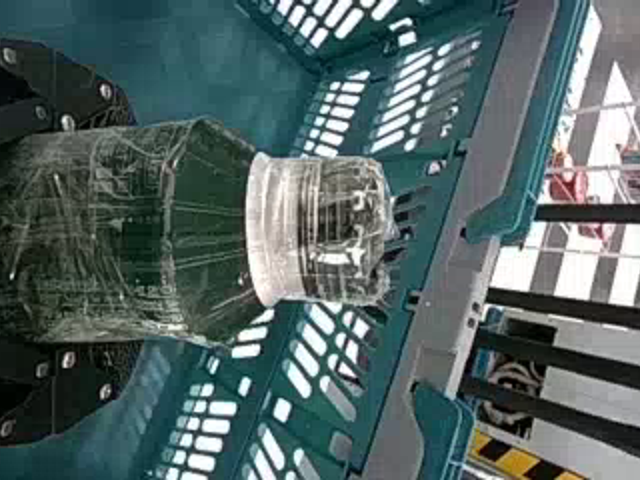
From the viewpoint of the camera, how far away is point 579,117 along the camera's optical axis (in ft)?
9.15

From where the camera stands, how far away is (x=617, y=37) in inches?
119.04

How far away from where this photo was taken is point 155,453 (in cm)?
34.1

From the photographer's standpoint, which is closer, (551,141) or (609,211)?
(551,141)

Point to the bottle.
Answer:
(113, 231)

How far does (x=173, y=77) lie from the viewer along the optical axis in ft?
1.11

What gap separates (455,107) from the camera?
281 mm

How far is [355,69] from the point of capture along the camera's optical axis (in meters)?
0.39

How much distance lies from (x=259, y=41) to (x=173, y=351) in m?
0.28

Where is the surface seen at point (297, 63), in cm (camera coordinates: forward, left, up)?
(41.4, 2.3, 17.0)

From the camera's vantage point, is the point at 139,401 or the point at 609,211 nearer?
the point at 139,401

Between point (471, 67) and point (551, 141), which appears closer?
point (551, 141)

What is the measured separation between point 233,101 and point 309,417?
0.870ft

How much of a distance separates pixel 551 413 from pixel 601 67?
2.68 m

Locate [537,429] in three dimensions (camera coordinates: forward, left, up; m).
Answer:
(1.750, -0.858, -0.750)

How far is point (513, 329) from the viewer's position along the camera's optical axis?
188.9cm

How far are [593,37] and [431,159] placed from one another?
10.643 ft

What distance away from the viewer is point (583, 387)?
1739 mm
